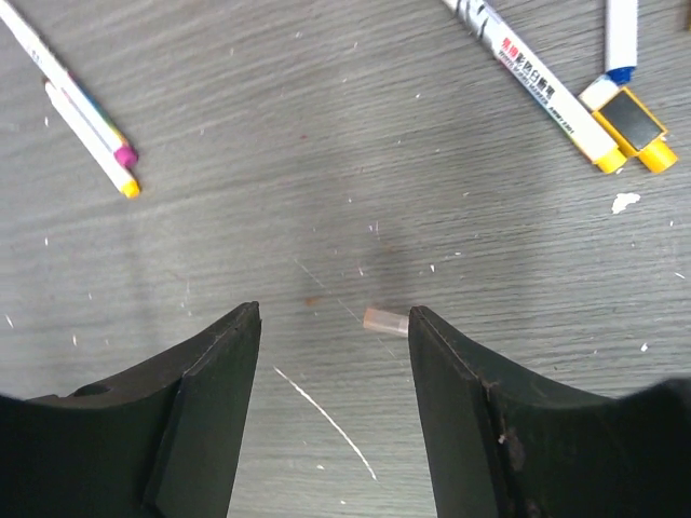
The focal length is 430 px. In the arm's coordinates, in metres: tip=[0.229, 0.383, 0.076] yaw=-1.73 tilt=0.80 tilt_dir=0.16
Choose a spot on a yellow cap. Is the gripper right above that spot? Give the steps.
Yellow cap: pixel (655, 155)
Spot straight below the gripper: (375, 285)
Gap right in the picture ≈ 0.111 m
Gap up in the picture ≈ 0.057 m
Picture right, in the arm's axes = (cos(yaw), sin(yaw)) = (cos(-1.73), sin(-1.73)) = (-0.159, -0.987)
Picture up, in the arm's axes = (-sin(yaw), cos(yaw)) = (0.987, -0.159)
Move = gap right × picture right + gap up × picture up = 0.111 × (-0.159, -0.987) + 0.057 × (0.987, -0.159) = (0.039, -0.119) m
Goal = tip + move = (0.229, 0.383) + (0.039, -0.119) = (0.268, 0.264) m
Distance to move = √(0.039² + (-0.119)²) = 0.125 m
Lined up (within 0.02 m)? 0.125 ≥ 0.02, so no
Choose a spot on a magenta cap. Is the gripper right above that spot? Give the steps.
Magenta cap: pixel (125, 155)
Spot straight below the gripper: (375, 285)
Gap right in the picture ≈ -0.136 m
Gap up in the picture ≈ 0.066 m
Picture right, in the arm's axes = (cos(yaw), sin(yaw)) = (cos(-1.73), sin(-1.73)) = (-0.159, -0.987)
Picture up, in the arm's axes = (-sin(yaw), cos(yaw)) = (0.987, -0.159)
Move = gap right × picture right + gap up × picture up = -0.136 × (-0.159, -0.987) + 0.066 × (0.987, -0.159) = (0.087, 0.124) m
Goal = tip + move = (0.229, 0.383) + (0.087, 0.124) = (0.316, 0.507) m
Distance to move = √(0.087² + 0.124²) = 0.151 m
Lined up (within 0.02 m)? 0.151 ≥ 0.02, so no
